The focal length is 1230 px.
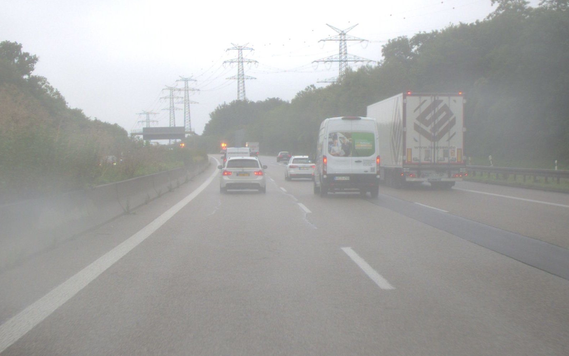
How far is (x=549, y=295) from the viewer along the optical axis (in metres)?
13.4

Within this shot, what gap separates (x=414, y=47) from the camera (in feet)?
161

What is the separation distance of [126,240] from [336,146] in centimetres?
1913

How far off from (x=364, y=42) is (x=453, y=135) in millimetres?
5137

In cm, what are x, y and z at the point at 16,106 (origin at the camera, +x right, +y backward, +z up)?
(-442, -2016, 118)

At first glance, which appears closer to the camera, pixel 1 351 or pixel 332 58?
pixel 1 351

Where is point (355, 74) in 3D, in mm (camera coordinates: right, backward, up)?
(2860, -49163, 4111)

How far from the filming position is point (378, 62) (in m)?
49.2

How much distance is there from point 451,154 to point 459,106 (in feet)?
6.32

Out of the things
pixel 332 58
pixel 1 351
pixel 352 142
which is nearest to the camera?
pixel 1 351

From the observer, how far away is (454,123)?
49.0 meters

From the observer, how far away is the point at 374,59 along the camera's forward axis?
49054mm

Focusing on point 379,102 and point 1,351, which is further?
point 379,102

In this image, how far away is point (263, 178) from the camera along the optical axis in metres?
44.8

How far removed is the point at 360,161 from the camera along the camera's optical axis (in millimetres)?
40266

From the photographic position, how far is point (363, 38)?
48985mm

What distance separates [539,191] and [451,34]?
7107mm

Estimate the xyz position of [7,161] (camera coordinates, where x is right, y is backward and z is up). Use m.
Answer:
(-3.93, -17.36, 0.24)

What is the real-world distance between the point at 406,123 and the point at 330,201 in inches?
169

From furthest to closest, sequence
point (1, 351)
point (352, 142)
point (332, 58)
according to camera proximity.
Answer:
point (332, 58)
point (352, 142)
point (1, 351)

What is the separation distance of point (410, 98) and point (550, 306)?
122 ft

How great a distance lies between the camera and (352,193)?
1583 inches
